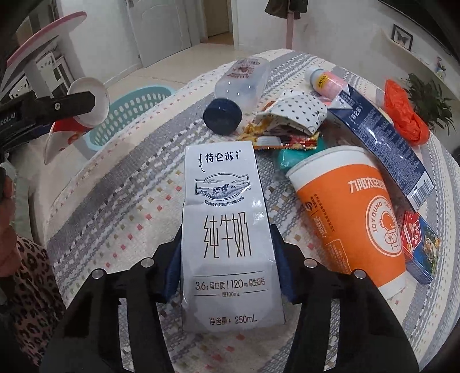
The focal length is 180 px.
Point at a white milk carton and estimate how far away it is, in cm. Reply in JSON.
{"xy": [230, 283], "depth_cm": 8.3}
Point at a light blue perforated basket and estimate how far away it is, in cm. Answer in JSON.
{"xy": [136, 102], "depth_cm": 46.1}
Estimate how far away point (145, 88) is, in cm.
43.3
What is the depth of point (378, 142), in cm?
10.8
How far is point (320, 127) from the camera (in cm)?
15.3
